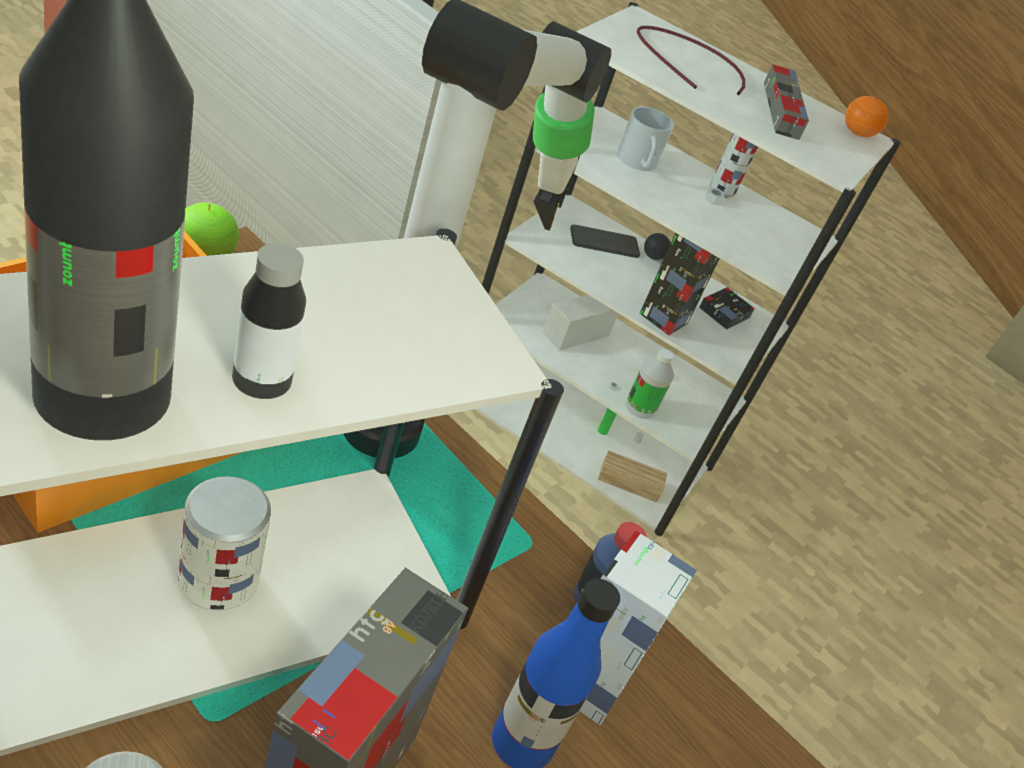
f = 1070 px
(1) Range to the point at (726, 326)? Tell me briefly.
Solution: In this image, the depth of the point at (726, 326) is roughly 2125 millimetres.
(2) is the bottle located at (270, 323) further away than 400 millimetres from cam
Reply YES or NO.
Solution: YES.
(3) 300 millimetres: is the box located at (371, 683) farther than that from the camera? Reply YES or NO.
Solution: YES.
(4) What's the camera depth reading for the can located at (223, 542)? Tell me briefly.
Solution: The camera sees the can located at (223, 542) at a depth of 922 millimetres.
